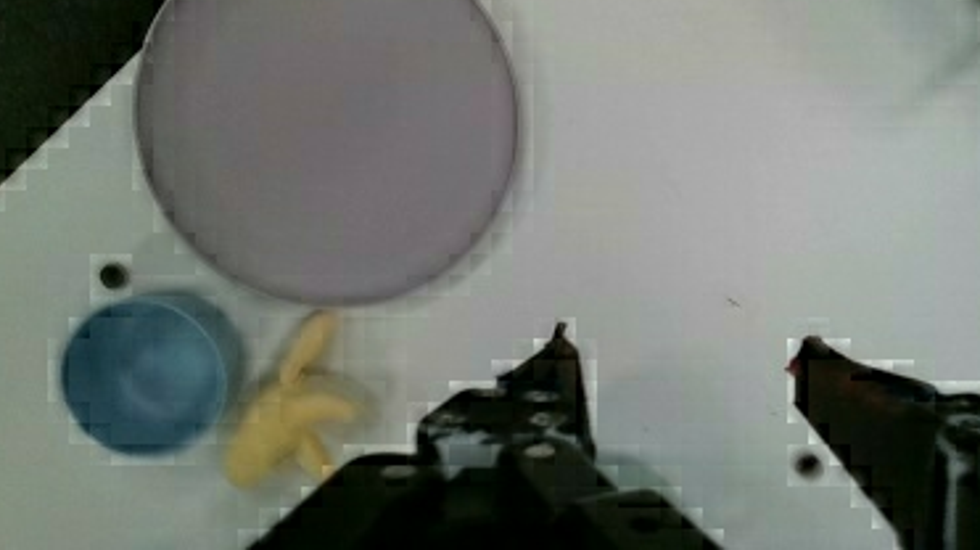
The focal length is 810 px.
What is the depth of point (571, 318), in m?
0.537
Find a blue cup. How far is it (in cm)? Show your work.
Pixel: (149, 374)
Edges: (119, 302), (190, 444)
Apparent size = √((190 − 119)² + (444 − 302)²) = 159 px
Real size ≈ 10.1 cm
Distance from the camera = focal length × real size ÷ apparent size = 810 × 10.1 ÷ 159 = 51.5 cm
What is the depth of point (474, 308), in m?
0.537
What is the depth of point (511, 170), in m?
0.540
